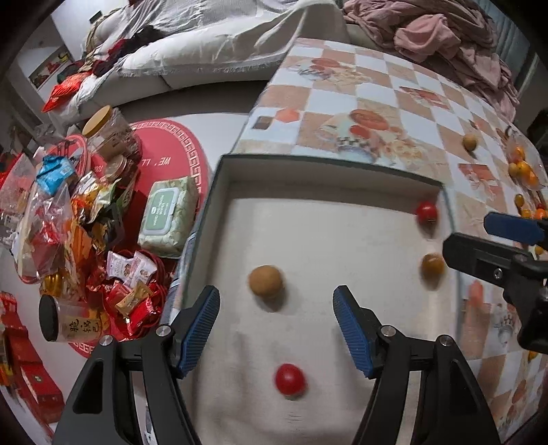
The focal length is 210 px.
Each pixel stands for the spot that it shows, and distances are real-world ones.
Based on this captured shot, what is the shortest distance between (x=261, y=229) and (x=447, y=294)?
173 mm

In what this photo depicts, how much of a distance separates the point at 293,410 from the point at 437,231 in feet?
0.66

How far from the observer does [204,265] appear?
16.2 centimetres

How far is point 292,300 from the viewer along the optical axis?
155 millimetres

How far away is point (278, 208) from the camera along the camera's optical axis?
0.18 metres

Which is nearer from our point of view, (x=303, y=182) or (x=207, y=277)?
(x=207, y=277)

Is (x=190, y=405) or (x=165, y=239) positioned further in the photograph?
(x=165, y=239)

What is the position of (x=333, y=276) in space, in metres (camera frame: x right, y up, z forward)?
(0.045, -0.033, 0.159)

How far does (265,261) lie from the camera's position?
0.550 feet

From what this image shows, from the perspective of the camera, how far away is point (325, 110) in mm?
231

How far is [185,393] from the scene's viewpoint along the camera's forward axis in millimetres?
120

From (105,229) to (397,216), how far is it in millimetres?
503

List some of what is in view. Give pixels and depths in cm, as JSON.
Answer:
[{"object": "round brown fruit", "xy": [266, 281], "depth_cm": 14.1}, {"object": "shallow dark-rimmed tray", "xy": [319, 164], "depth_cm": 16.5}]

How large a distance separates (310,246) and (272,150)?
0.11 metres

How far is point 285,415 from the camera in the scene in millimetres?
120

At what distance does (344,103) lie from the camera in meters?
0.23

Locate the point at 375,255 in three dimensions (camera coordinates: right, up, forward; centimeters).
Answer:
(8.4, -1.8, 16.3)

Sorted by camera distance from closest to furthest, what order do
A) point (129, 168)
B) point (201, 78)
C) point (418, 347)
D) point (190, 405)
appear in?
point (418, 347)
point (190, 405)
point (129, 168)
point (201, 78)
